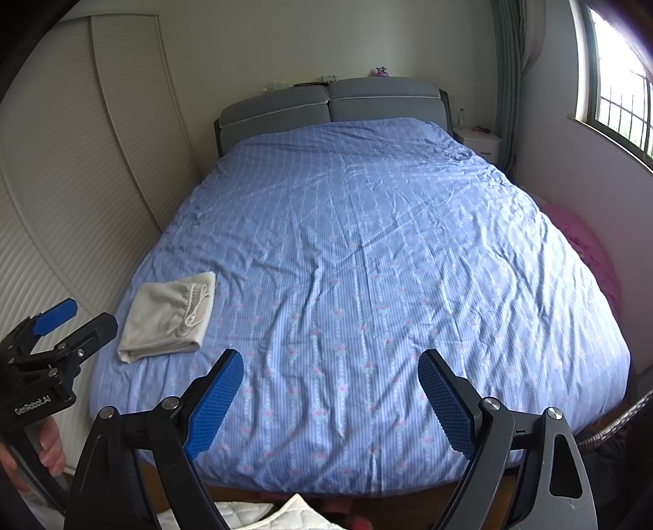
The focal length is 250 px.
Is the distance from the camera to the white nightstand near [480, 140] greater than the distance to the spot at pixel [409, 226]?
Yes
